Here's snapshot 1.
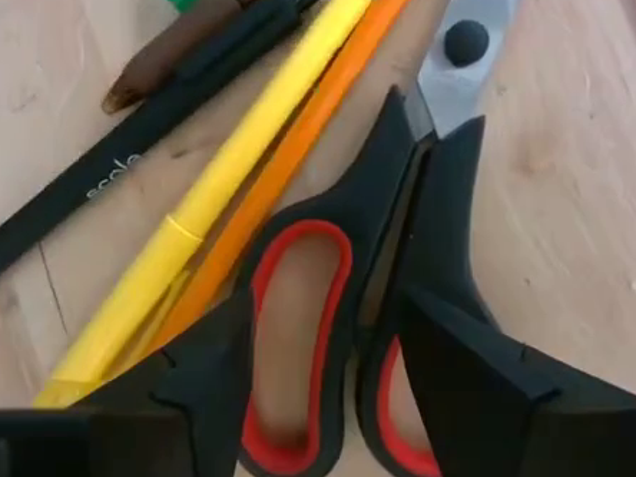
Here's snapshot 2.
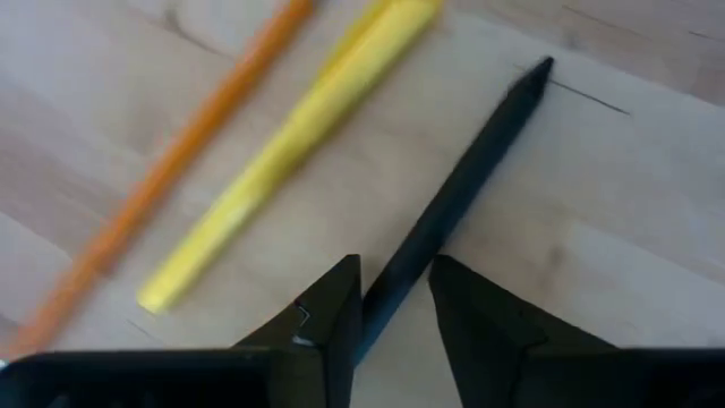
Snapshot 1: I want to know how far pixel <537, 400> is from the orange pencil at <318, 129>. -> 75 millimeters
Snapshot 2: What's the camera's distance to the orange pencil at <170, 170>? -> 118 millimeters
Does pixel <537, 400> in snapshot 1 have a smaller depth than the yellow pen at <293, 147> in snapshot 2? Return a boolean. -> true
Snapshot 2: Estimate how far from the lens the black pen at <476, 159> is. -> 102 millimeters
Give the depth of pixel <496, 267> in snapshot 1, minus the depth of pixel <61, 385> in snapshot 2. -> 77 millimeters
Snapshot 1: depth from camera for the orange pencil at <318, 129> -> 112 millimeters
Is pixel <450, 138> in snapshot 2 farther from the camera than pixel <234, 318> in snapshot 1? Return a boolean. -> true
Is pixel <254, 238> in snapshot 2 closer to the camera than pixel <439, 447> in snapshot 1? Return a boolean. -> false
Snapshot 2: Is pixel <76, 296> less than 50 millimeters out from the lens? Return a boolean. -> false
